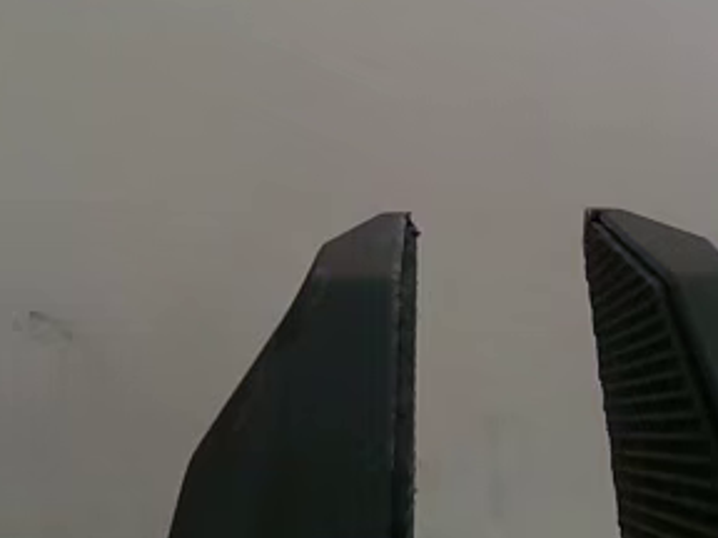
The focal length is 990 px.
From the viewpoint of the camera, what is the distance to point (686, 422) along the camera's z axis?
0.069 meters

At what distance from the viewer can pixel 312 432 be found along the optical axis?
0.222 ft

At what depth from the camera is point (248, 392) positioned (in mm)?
72

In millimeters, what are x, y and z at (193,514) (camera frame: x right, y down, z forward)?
(-11, 16, 66)

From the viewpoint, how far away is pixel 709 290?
7.4 centimetres

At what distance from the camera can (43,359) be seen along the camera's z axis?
6.46 inches

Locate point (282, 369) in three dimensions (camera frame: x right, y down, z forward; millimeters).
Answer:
(-5, 7, 72)

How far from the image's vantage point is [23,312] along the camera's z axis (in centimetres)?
16.9

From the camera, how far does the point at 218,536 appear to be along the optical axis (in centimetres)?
6.4

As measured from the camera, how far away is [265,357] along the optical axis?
0.245 feet

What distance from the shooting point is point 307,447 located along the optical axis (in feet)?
0.219
